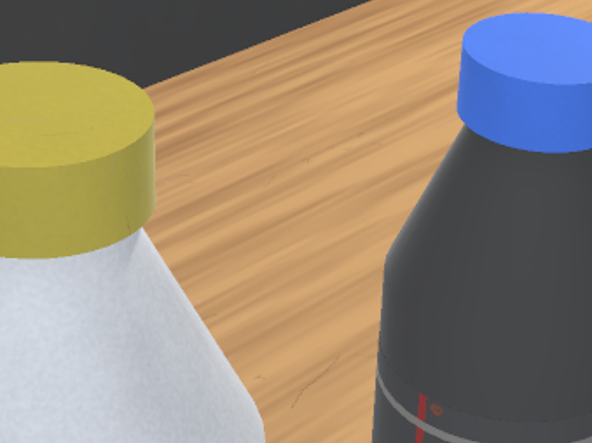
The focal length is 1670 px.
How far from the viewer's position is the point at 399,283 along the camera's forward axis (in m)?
0.308

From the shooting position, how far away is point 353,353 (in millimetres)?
482

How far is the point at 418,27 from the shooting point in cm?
68.4

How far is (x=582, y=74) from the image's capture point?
0.931 ft

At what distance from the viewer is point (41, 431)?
0.220m

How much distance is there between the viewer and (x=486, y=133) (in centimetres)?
29.0

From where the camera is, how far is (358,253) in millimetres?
530

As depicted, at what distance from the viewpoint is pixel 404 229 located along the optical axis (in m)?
0.315

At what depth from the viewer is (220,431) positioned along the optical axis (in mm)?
235
